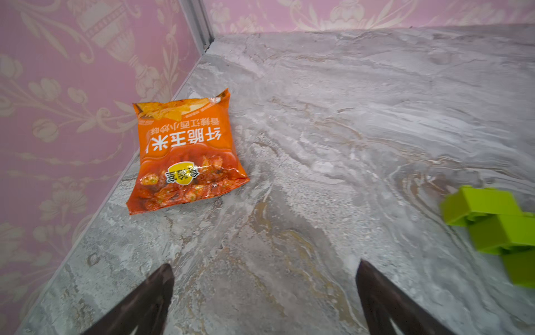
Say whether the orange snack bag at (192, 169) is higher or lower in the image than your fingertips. Higher
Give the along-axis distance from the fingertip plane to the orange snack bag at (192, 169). 108 mm
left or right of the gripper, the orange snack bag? Left
